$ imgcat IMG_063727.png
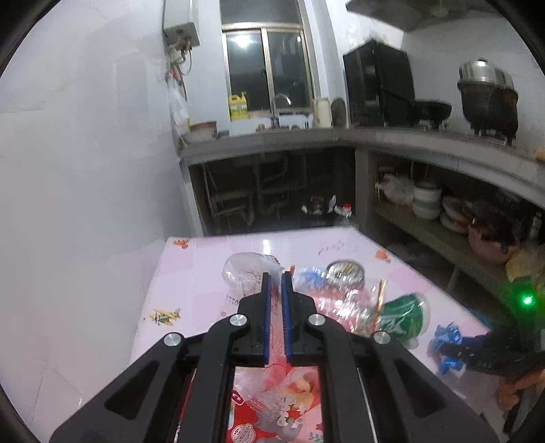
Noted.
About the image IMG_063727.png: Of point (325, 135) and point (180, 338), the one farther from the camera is point (325, 135).
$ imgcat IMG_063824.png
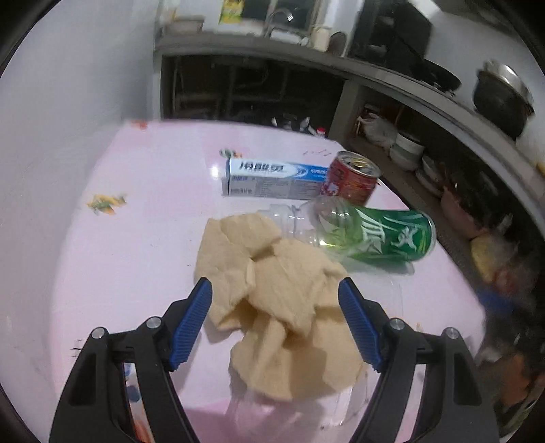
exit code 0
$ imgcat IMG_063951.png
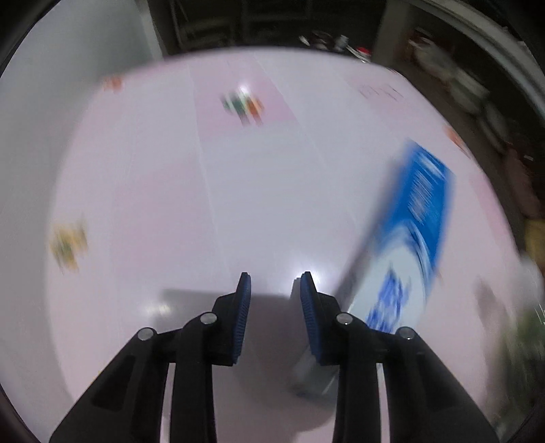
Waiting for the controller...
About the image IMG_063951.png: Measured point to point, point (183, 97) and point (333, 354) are 27.4 cm apart.
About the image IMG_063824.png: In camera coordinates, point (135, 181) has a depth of 26.1 cm.
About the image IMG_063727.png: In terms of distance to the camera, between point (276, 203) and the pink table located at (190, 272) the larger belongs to point (276, 203).
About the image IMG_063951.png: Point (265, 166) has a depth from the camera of 16.2 cm.
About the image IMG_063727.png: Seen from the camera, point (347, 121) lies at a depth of 142.7 cm.
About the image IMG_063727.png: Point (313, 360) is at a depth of 6.8 cm.
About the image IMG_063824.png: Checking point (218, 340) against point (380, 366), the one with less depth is point (380, 366).
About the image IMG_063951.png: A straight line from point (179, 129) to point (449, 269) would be 28.9 cm long.
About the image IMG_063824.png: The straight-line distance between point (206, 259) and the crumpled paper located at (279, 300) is 6.7 cm.
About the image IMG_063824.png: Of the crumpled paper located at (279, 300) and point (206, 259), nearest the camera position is the crumpled paper located at (279, 300).
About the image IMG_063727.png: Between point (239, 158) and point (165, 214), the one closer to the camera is point (165, 214).
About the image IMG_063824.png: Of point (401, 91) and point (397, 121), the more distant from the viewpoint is point (397, 121).
